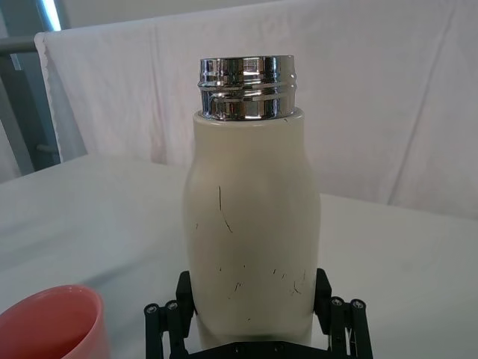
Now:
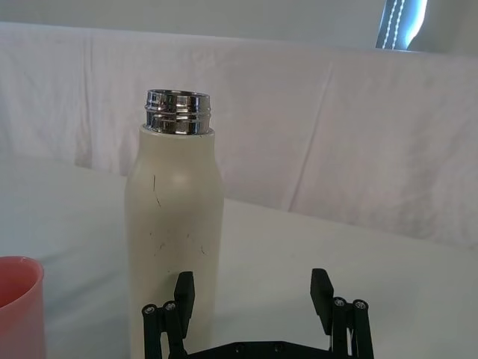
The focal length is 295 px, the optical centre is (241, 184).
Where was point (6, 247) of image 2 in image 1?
[86, 254]
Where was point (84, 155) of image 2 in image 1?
[159, 151]
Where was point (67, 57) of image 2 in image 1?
[135, 52]
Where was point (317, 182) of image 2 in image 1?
[429, 165]
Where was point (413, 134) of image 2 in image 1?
out of view
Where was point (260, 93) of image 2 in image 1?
[347, 59]
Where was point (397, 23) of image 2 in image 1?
out of view
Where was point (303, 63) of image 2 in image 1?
[407, 9]
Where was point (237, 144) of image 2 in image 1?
[321, 126]
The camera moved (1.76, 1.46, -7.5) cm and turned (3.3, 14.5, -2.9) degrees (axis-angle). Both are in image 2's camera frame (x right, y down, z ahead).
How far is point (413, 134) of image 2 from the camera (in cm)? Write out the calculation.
Same point in image 1: out of view, so can't triangulate
Estimated depth ≈ 52.2 cm
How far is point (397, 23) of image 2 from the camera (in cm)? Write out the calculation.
Same point in image 1: out of view, so can't triangulate
Estimated depth ≈ 65.1 cm
